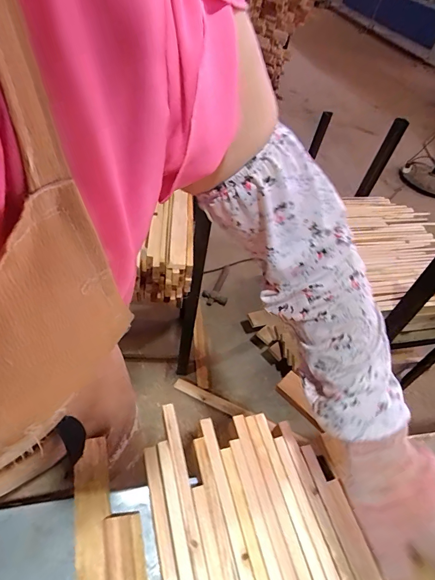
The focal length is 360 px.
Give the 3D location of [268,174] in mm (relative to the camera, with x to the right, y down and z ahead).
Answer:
(36, -83, 255)

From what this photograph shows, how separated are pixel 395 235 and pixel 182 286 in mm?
808

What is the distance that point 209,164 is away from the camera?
21.8 centimetres

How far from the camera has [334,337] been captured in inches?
12.87

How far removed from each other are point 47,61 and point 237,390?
131.9 centimetres

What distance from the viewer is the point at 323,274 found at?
32.0 cm

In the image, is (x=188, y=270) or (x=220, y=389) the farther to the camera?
(x=220, y=389)

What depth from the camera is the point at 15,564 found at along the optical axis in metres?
0.391

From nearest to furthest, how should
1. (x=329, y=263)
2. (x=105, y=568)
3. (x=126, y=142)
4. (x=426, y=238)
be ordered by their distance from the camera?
(x=126, y=142)
(x=329, y=263)
(x=105, y=568)
(x=426, y=238)

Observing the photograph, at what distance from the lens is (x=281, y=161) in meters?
0.262

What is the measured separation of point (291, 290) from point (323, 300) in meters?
0.031

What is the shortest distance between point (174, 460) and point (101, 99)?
1.332 ft

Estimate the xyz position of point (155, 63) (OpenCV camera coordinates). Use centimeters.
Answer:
(-2.9, -10.6, 16.7)

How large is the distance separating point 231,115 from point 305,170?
105 millimetres

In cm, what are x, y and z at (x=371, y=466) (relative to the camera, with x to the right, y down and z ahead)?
(13.2, 15.2, 30.7)

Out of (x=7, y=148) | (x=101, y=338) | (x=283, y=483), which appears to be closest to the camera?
(x=7, y=148)

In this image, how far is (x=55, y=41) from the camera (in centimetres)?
14.3

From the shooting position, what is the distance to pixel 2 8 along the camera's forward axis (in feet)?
0.423

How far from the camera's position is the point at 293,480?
441 millimetres

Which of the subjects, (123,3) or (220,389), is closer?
(123,3)

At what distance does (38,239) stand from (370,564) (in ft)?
1.532

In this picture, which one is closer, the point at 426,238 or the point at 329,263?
the point at 329,263

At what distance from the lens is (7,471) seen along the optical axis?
356 millimetres
